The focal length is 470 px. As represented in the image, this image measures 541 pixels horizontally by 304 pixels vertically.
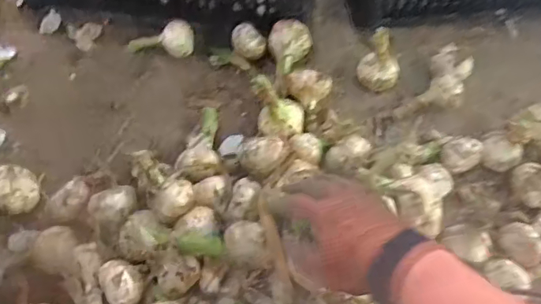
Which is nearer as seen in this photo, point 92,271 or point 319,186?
point 319,186

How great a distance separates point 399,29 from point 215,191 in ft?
1.329

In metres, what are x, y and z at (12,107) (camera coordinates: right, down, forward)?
(-0.352, -0.061, 0.640)

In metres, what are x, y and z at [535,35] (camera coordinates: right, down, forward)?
(0.416, -0.184, 0.737)

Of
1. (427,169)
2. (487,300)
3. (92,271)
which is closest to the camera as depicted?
(487,300)

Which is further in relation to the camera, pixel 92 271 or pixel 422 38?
pixel 422 38

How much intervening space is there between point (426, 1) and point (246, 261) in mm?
478

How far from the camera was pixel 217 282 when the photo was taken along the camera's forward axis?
496 mm

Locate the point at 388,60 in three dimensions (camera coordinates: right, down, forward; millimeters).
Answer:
(161, -125, 639)

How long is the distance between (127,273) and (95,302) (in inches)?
1.64

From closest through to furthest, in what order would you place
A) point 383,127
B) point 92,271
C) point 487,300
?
point 487,300 < point 92,271 < point 383,127

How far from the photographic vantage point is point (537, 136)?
60.6 cm

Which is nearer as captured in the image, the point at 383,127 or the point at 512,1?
the point at 383,127

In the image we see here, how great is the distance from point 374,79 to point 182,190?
0.308 metres

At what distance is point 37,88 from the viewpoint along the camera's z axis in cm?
65.9

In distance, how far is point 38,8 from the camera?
73.3cm

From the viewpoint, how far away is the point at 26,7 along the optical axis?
73.7 centimetres

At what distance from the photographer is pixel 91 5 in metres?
0.715

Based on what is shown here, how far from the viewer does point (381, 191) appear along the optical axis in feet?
1.708

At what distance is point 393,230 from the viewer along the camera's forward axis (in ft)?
1.223

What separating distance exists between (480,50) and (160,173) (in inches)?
20.34

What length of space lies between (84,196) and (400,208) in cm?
36.6

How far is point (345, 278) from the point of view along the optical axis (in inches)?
14.13
